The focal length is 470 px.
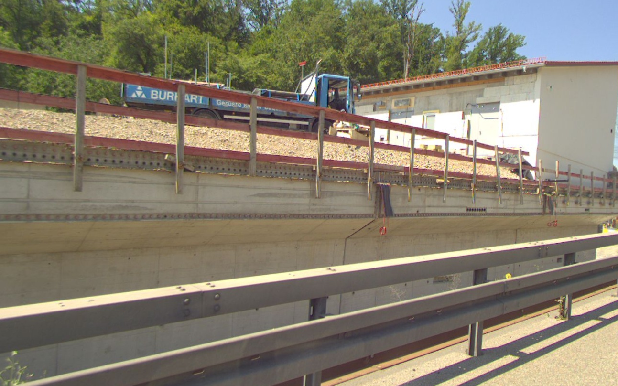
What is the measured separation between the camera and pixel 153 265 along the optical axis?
384 inches

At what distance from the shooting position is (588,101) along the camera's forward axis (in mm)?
22338

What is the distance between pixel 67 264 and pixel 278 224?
13.5 feet

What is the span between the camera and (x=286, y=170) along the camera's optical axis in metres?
10.3

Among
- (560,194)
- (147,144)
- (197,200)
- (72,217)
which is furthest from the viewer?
(560,194)

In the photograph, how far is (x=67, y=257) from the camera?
878 centimetres

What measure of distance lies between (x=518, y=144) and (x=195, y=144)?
14549 mm

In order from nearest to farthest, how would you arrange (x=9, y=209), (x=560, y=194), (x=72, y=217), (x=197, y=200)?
1. (x=9, y=209)
2. (x=72, y=217)
3. (x=197, y=200)
4. (x=560, y=194)

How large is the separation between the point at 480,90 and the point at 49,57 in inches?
729

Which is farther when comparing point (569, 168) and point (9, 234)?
point (569, 168)

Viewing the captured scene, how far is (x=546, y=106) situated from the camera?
1958cm

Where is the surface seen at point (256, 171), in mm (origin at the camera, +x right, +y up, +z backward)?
(-1056, 419, -9860)

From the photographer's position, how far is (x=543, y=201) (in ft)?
59.8

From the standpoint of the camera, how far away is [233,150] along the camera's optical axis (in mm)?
11389

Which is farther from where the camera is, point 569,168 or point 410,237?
point 569,168

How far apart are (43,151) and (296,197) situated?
489 cm

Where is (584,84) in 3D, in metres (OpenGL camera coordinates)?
(13.24, 5.03, -21.95)

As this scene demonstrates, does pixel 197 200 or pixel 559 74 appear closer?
pixel 197 200

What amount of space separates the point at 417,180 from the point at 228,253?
222 inches

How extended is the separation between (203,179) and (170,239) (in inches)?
57.3

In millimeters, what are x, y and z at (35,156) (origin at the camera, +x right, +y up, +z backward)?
(-4111, 530, -7424)

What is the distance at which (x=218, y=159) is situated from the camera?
9.30 meters

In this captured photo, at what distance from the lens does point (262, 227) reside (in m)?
10.5
